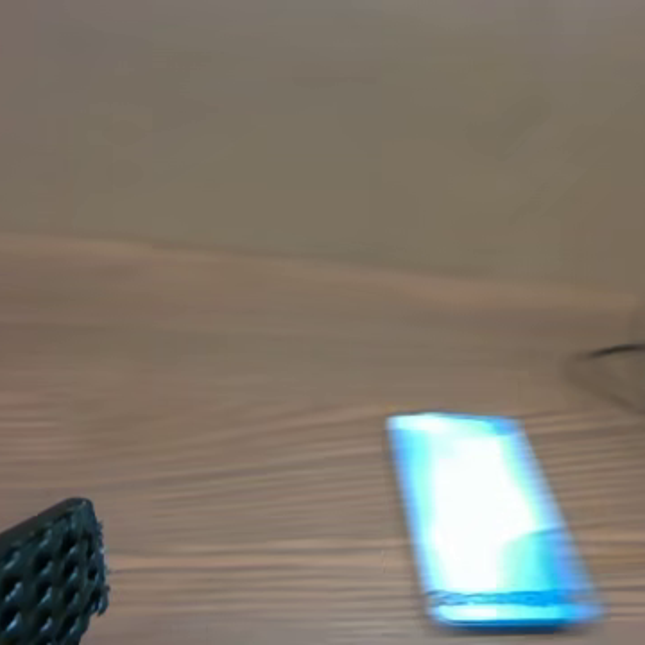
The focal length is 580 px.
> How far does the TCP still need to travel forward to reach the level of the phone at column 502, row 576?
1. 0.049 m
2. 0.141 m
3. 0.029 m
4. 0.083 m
2. 0.141 m
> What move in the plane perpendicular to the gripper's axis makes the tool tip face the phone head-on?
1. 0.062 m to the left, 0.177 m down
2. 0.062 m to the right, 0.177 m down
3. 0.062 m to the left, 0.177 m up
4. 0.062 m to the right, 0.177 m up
2. 0.062 m to the right, 0.177 m down
